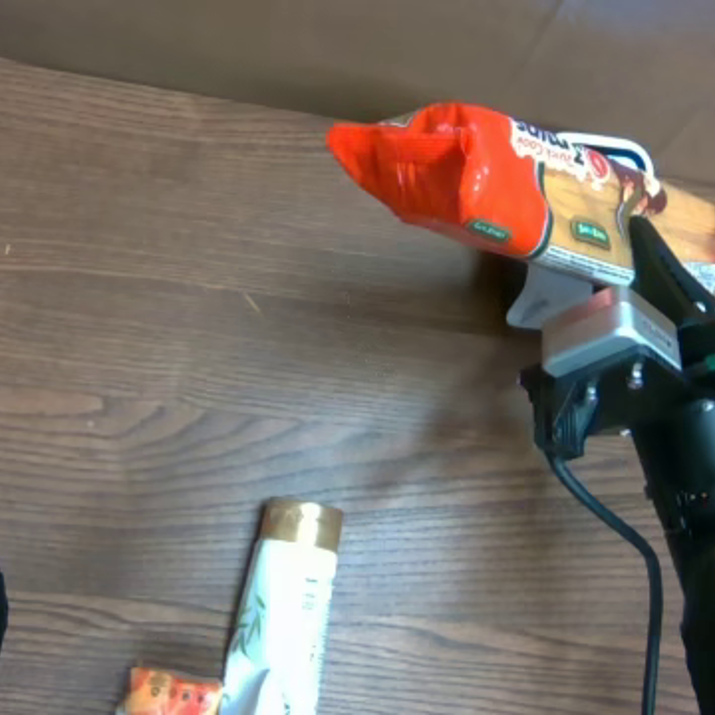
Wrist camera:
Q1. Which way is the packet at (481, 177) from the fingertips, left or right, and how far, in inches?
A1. right: 2.3

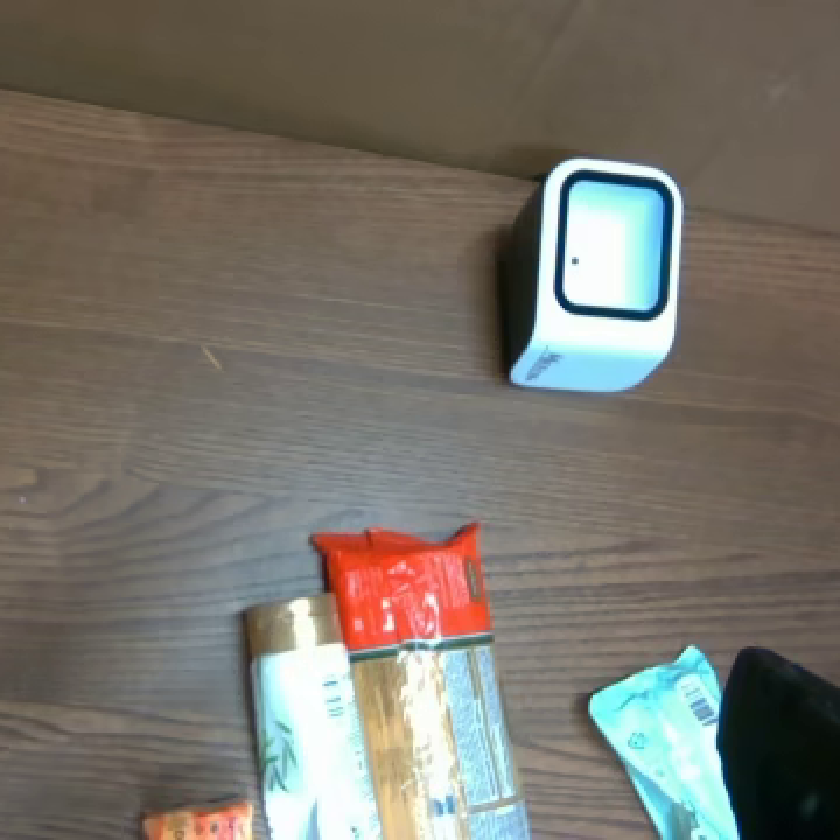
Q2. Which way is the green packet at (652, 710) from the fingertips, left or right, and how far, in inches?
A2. right: 7.7

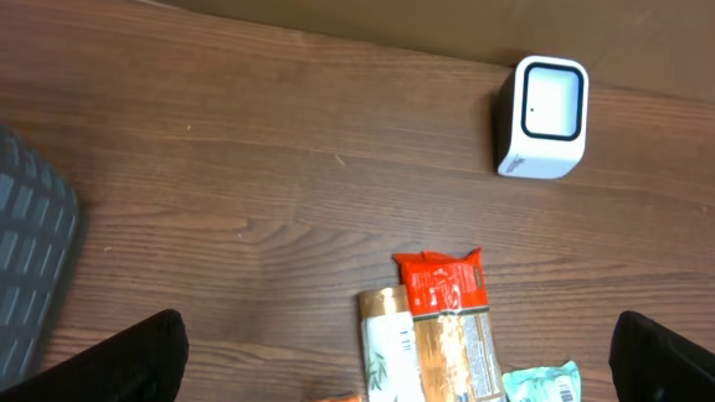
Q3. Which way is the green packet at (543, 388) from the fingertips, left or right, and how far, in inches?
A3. right: 6.1

